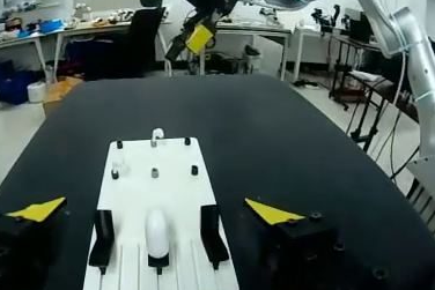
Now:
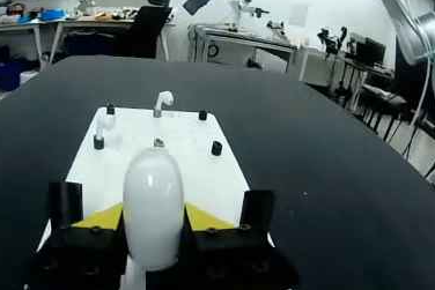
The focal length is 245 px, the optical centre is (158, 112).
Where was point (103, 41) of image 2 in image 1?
[103, 46]
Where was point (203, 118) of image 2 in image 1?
[187, 143]
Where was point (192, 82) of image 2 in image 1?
[185, 101]
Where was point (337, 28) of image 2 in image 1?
[330, 7]
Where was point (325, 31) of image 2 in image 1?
[318, 11]
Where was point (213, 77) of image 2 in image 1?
[201, 94]
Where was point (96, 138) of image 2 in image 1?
[113, 172]
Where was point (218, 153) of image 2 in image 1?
[196, 173]
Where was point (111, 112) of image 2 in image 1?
[120, 147]
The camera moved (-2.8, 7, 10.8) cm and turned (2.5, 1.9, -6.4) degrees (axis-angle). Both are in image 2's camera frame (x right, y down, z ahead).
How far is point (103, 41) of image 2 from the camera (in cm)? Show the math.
In image 1: (103, 46)
Lens distortion: too large to triangulate
Depth by eye ≈ 224.3 cm
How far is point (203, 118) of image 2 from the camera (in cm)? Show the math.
In image 1: (187, 143)
Lens distortion: small
Corrected for the turn = (187, 143) rotated by (-2.5, -1.9, 6.4) degrees = (175, 156)
Shift in y = 156 − 118 = 38 px
Pixels from centre = 156 − 112 = 44 px
Depth = (focal length × move down − pixels from centre × move ahead) / shift = (245 × 7 − 44 × 10.8) / 38 = (1715 − 475.2) / 38 = 1239.8 / 38 = 32.6 cm
